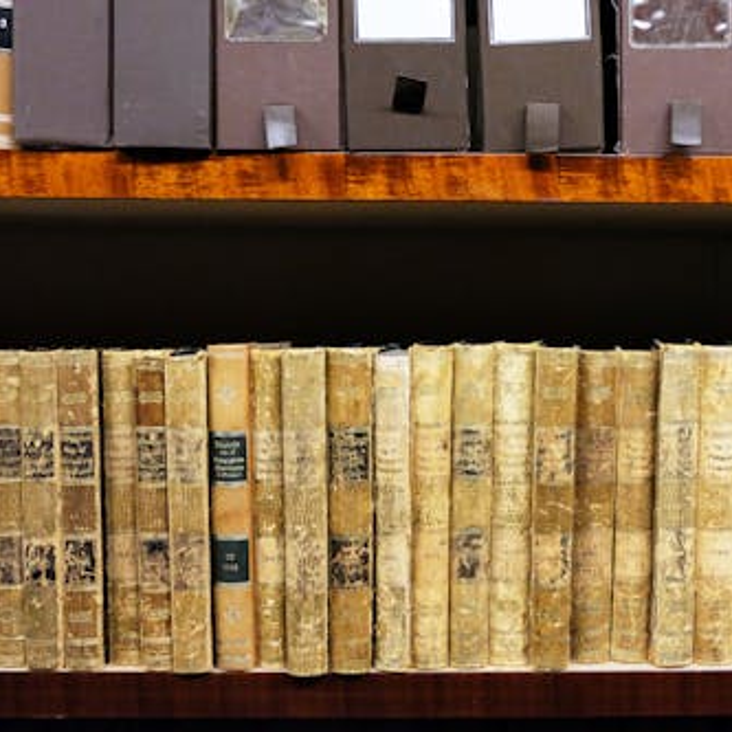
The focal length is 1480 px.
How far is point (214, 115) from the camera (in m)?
1.064
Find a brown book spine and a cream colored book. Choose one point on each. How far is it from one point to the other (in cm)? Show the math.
Brown book spine: at (231, 506), depth ≈ 108.3 cm
Cream colored book: at (304, 511), depth ≈ 108.2 cm
Gap across the image ≈ 5.3 cm
Depth gap = 108.3 − 108.2 = 0.1 cm
Straight-line distance = √(gap across the image² + depth gap²) = √(5.3² + 0.1²) = 5.3 cm
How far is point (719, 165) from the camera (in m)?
1.068
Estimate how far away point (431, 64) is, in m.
1.070
